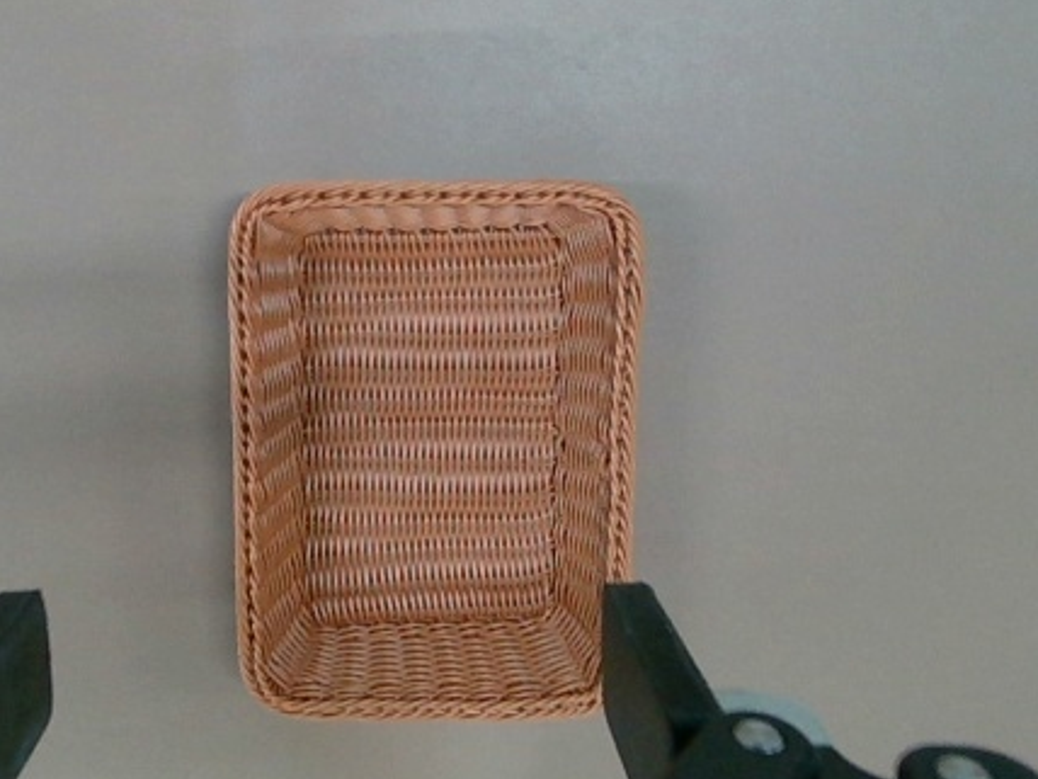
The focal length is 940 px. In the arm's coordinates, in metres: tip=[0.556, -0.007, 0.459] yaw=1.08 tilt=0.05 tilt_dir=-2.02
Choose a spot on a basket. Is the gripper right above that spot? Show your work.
Basket: pixel (435, 336)
Where the gripper would land: (398, 273)
Error right in the image ~ 0.023 m
Error up in the image ~ -0.041 m
Image right, in the arm's axes = (cos(yaw), sin(yaw)) = (cos(1.08), sin(1.08)) = (0.471, 0.882)
Image up, in the arm's axes = (-sin(yaw), cos(yaw)) = (-0.882, 0.471)
Move = error right * image right + error up * image up = 0.023 * (0.471, 0.882) + (-0.041) * (-0.882, 0.471) = (0.047, 0.001) m
Target = tip + move = (0.556, -0.007) + (0.047, 0.001) = (0.603, -0.006) m
Distance to move = sqrt(0.047**2 + 0.001**2) = 0.047 m
Lined up (within 0.02 m)? 0.047 >= 0.02, so no
